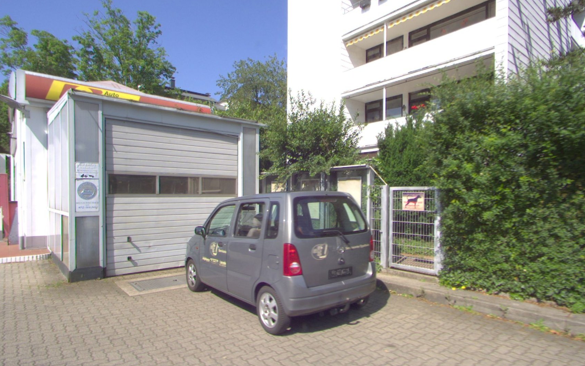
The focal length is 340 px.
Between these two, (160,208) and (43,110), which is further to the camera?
(43,110)

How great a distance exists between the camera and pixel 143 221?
6983 millimetres

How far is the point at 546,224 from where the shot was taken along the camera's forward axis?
14.1 ft

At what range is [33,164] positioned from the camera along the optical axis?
8.67 m

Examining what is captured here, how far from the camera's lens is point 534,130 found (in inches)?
158

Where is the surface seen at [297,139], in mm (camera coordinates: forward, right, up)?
(7156, 89, 879)

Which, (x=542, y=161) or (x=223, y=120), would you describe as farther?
(x=223, y=120)

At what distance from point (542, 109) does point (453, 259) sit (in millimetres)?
2400

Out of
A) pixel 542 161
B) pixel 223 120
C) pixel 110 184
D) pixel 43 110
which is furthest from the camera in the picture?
pixel 43 110

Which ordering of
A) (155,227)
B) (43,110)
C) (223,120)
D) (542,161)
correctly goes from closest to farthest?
(542,161)
(155,227)
(223,120)
(43,110)

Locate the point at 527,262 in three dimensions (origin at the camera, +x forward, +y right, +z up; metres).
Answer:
(4.48, 3.11, -1.02)

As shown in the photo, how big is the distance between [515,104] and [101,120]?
6.78 m

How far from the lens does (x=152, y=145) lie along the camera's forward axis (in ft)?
23.4

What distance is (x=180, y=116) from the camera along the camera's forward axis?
753 centimetres

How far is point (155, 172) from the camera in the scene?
716cm

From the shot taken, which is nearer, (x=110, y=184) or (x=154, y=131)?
(x=110, y=184)

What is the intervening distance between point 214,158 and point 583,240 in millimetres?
6778

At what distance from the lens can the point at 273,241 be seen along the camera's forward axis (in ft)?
12.7

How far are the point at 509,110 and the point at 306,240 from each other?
2.95 m

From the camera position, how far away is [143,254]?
6.97m

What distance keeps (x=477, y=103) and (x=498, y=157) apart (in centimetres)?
74

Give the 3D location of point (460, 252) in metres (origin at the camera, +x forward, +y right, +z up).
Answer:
(5.08, 2.53, -1.01)

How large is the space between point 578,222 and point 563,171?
616 millimetres
